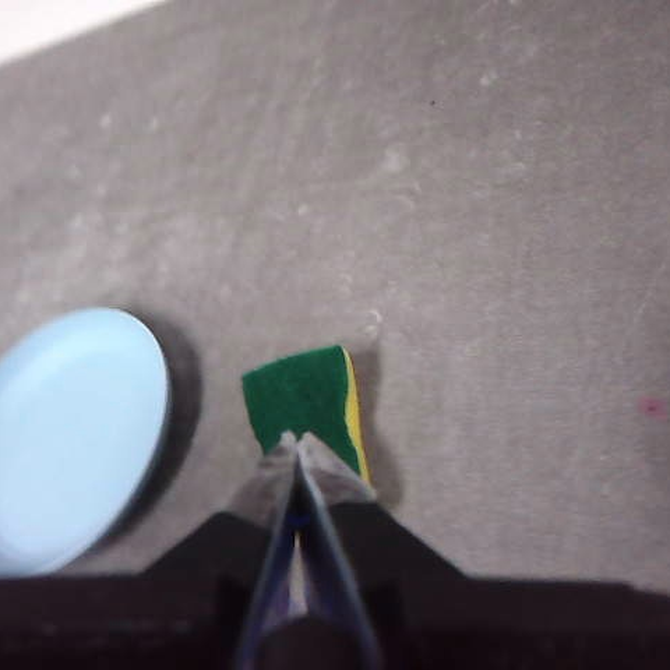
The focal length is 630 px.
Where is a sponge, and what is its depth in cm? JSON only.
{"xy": [306, 395], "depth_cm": 36.0}
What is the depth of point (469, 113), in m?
0.448
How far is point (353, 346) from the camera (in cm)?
39.8
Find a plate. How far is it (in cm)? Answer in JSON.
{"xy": [53, 437], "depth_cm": 47.2}
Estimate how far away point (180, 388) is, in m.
0.447
